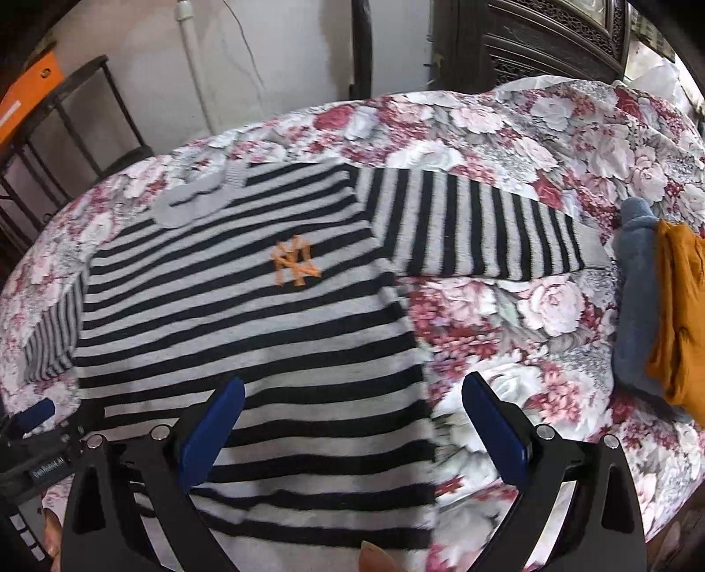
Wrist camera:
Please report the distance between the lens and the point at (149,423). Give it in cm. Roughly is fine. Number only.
20
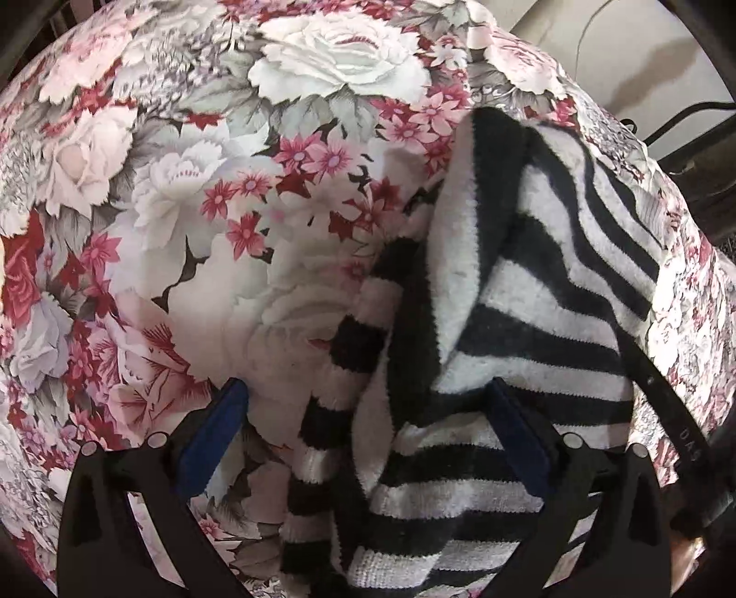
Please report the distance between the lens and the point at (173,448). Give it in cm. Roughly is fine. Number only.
6
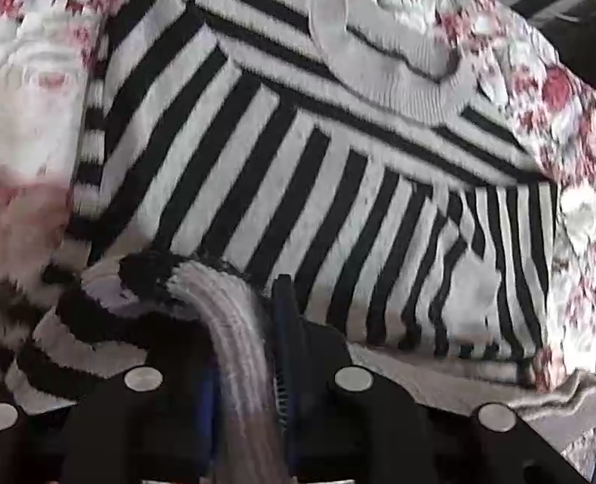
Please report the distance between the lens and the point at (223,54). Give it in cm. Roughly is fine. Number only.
26
